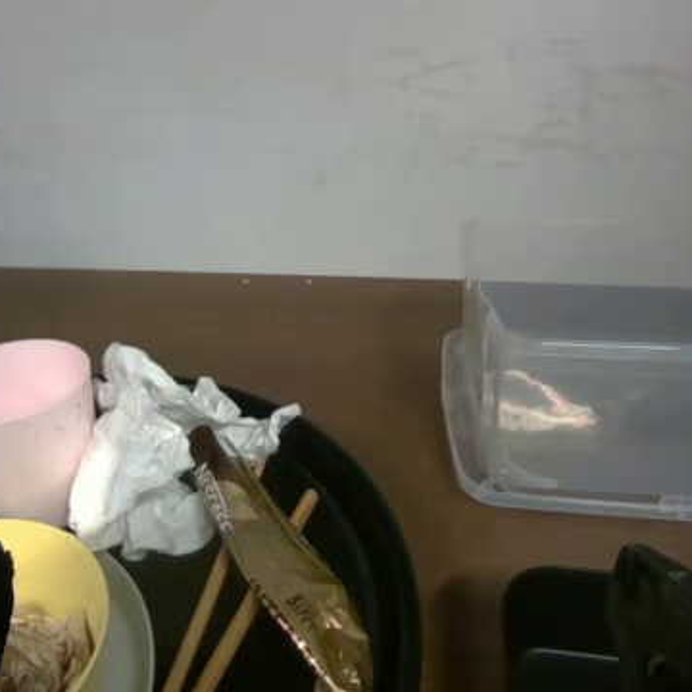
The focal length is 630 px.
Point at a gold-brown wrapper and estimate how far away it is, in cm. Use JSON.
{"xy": [296, 585], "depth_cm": 26.6}
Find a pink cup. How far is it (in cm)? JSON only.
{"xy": [10, 396], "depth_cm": 33.5}
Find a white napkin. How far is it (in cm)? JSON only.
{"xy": [133, 508], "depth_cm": 31.2}
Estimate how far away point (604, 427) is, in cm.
31.8
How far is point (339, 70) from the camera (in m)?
0.537
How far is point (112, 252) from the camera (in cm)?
65.5
